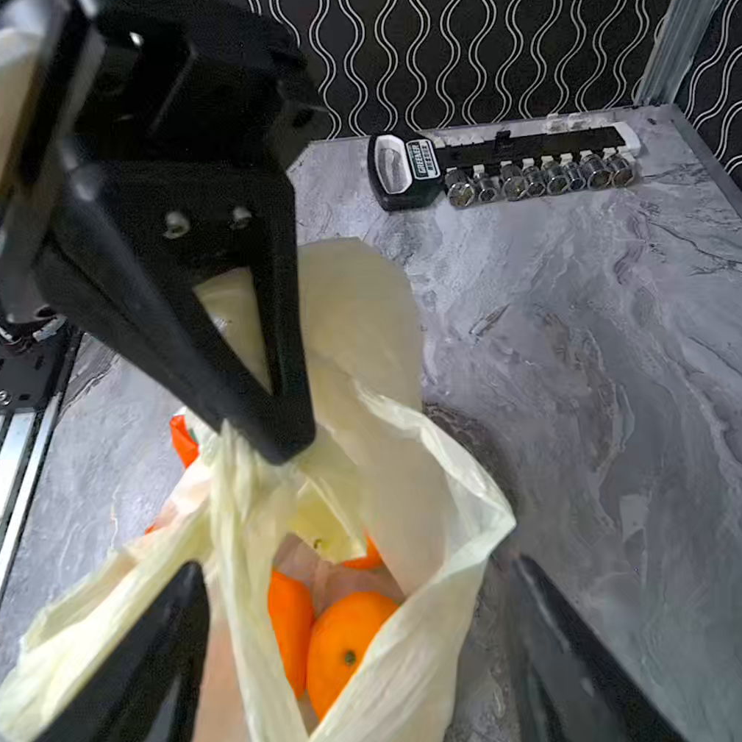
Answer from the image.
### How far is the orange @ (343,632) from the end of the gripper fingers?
9.3 inches

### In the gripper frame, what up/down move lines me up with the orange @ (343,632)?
8.0 inches down

